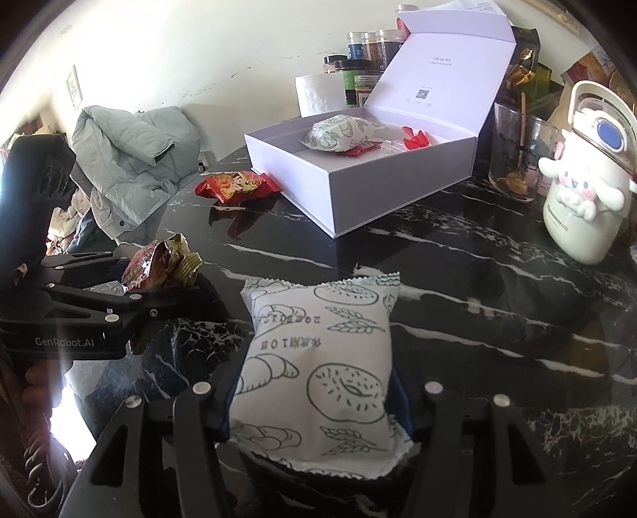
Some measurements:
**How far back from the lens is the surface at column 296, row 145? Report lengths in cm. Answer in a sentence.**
The surface at column 296, row 145 sits 34.6 centimetres from the camera.

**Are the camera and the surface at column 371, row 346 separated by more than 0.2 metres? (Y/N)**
N

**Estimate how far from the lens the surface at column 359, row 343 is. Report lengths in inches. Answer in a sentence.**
The surface at column 359, row 343 has a depth from the camera of 3.5 inches.

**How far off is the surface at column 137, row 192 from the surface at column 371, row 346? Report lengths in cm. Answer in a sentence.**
In the real scene, the surface at column 371, row 346 and the surface at column 137, row 192 are separated by 79.9 centimetres, point to point.

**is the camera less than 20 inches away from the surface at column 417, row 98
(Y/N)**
Y

